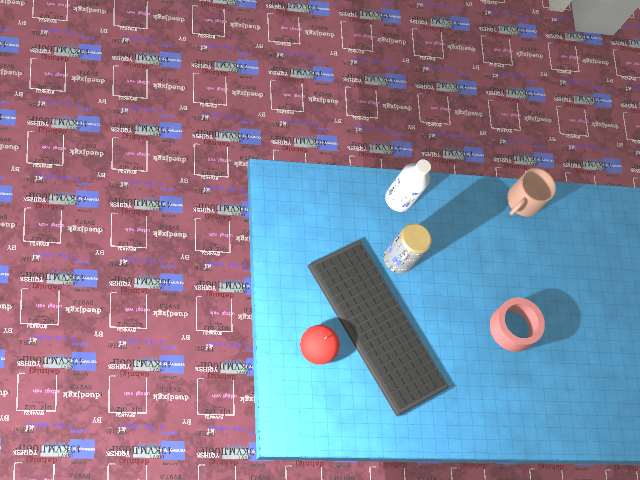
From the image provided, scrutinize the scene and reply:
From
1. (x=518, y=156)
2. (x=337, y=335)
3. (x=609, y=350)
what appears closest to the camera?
(x=337, y=335)

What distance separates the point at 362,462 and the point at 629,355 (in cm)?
89.3

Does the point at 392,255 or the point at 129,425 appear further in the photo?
the point at 129,425

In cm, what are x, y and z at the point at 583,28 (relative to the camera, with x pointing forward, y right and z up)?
(416.7, 84.0, 67.5)

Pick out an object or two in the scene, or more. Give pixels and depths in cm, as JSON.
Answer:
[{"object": "keyboard", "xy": [378, 327], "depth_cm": 267.1}, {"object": "mug", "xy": [531, 192], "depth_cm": 291.4}]

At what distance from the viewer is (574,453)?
269.8cm

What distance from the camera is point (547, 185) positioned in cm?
287.2

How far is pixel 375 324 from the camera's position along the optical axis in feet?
8.77

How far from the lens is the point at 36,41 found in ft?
12.00

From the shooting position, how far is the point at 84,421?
328.2 cm

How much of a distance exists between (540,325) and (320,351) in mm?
494

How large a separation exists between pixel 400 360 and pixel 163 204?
3.733 feet

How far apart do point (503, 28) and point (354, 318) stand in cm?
174.3

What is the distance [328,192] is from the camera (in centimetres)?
278.1

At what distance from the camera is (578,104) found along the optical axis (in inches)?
160.47

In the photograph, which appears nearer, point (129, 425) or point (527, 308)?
point (527, 308)

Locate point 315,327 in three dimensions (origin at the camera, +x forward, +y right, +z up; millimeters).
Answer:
(2586, -9, -173)

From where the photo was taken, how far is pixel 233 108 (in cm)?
374.3
